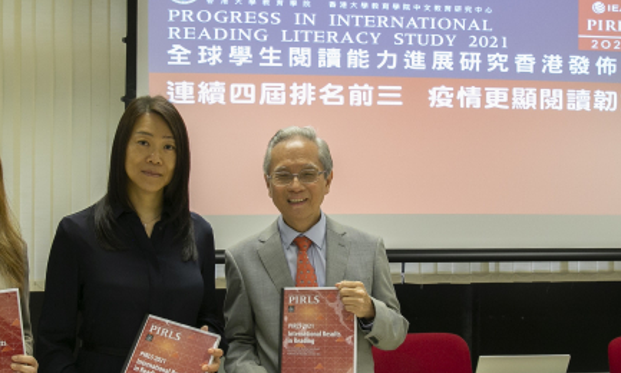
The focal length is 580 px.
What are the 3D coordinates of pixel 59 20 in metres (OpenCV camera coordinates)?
(-1.39, -0.92, 3.09)

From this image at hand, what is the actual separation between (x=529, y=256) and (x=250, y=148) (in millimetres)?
1719

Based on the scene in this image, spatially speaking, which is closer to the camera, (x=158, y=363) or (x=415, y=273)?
(x=158, y=363)

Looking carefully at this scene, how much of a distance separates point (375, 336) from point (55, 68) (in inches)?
97.6

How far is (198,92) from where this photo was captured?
3.13 meters

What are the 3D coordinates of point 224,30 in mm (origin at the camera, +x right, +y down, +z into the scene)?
(-476, -854, 3151)

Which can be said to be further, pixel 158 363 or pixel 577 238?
pixel 577 238

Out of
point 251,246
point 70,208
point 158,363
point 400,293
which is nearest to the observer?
point 158,363

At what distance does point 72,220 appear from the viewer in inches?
54.1

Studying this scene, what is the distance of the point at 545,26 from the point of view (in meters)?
3.51

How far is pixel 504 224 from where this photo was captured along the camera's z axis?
3.46 metres

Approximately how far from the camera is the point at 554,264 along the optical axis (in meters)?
3.59

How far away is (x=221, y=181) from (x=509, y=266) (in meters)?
1.79

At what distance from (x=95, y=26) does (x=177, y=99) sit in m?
0.63

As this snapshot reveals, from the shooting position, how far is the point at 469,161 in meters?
3.42

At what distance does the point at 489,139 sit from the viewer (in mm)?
3442

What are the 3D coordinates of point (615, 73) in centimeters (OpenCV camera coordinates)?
(179, -66, 361)

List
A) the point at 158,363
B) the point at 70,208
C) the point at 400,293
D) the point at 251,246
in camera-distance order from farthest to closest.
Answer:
1. the point at 400,293
2. the point at 70,208
3. the point at 251,246
4. the point at 158,363

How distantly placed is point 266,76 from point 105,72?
901 mm

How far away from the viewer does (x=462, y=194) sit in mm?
3407

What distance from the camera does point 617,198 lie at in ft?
11.9

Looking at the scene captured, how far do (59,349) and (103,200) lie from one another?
1.24 feet

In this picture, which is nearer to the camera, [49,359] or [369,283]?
[49,359]
